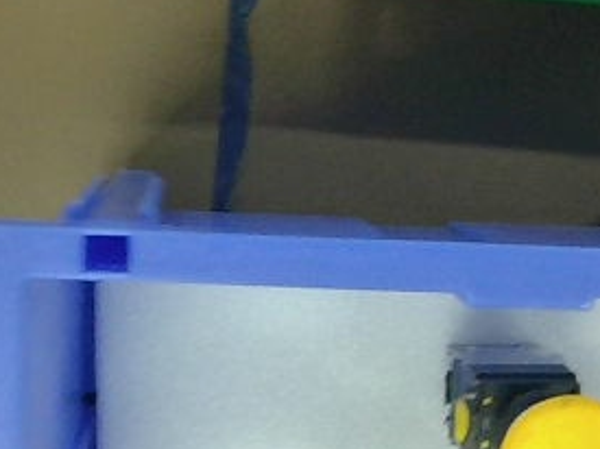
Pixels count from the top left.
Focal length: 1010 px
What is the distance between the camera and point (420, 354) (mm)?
about 346 millimeters
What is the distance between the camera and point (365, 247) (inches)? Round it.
about 9 inches
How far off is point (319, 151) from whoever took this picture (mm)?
about 358 millimeters
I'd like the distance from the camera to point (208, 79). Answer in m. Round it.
about 0.35 meters
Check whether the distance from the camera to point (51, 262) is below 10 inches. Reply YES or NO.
YES
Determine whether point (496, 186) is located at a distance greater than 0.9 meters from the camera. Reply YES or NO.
NO
